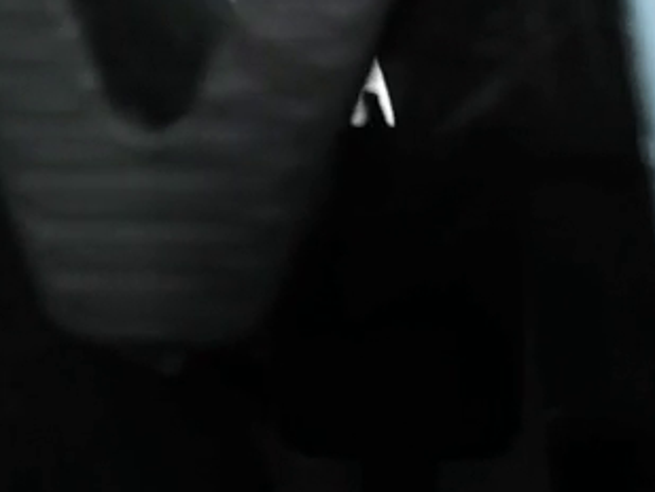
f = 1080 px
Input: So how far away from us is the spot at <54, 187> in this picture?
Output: about 7.4 centimeters
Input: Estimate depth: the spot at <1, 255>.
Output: about 8.2 centimeters
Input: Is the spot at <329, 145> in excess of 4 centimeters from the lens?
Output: yes
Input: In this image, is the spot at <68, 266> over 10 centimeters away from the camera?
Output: no
